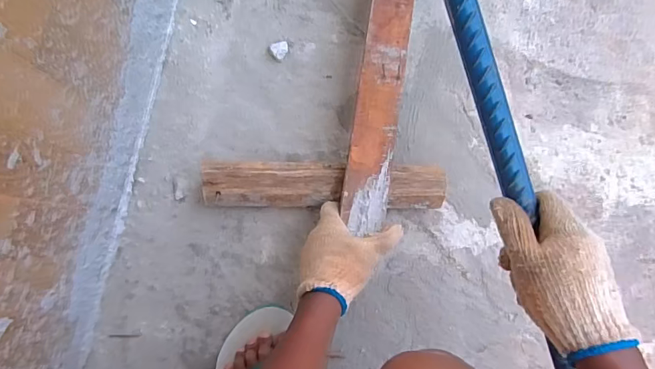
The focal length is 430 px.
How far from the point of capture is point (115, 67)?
0.459 metres

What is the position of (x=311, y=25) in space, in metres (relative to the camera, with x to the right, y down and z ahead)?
(-0.025, -0.245, 0.666)

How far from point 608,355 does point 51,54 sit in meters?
0.484

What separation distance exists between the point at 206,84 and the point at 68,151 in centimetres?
28.0

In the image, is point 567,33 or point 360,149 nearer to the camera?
point 360,149

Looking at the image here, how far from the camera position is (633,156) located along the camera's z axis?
0.687 meters

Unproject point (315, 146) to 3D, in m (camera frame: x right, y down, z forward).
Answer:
(-0.018, -0.056, 0.647)

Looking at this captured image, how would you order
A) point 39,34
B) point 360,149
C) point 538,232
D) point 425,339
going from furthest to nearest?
point 425,339 > point 360,149 > point 538,232 > point 39,34

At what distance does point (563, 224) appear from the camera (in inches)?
14.08

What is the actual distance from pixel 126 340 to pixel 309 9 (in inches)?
21.61

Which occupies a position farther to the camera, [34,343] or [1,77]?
[34,343]

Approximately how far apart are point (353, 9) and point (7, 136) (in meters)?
0.508

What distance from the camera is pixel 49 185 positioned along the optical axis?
15.10 inches

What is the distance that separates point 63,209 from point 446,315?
19.98 inches

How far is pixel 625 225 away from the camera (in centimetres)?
67.7

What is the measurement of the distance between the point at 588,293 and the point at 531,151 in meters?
0.392

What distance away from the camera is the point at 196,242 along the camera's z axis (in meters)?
0.624

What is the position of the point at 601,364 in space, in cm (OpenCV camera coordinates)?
(19.9, 13.1, 31.4)

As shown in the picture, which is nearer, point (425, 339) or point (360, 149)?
point (360, 149)

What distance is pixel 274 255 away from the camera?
2.066 ft

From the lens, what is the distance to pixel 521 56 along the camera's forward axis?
0.688m

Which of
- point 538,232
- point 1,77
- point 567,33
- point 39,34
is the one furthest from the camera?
point 567,33

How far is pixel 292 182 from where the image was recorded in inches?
23.18
